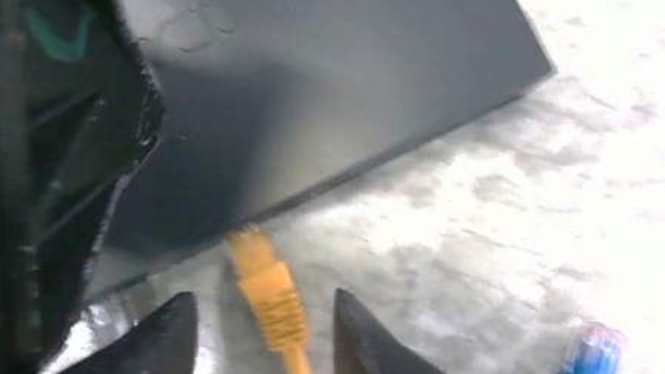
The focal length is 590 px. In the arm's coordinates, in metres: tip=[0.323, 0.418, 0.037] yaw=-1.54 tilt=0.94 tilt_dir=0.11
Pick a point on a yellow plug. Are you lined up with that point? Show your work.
Yellow plug: at (266, 283)
Where the gripper would land if lowered vertically: (266, 306)
Offset right in the picture ≈ 0.000 m
Offset up in the picture ≈ 0.006 m
Picture right, in the arm's axes = (cos(yaw), sin(yaw)) = (cos(-1.54), sin(-1.54)) = (0.031, -1.000)
Picture up, in the arm's axes = (-sin(yaw), cos(yaw)) = (1.000, 0.031)
Move = offset right · picture right + offset up · picture up = 0.000 · (0.031, -1.000) + 0.006 · (1.000, 0.031) = (0.006, 0.000) m
Target = tip + move = (0.323, 0.418) + (0.006, 0.000) = (0.329, 0.418) m
Distance to move = √(0.006² + 0.000²) = 0.006 m
Lined up (within 0.02 m)? 0.006 < 0.02, so yes
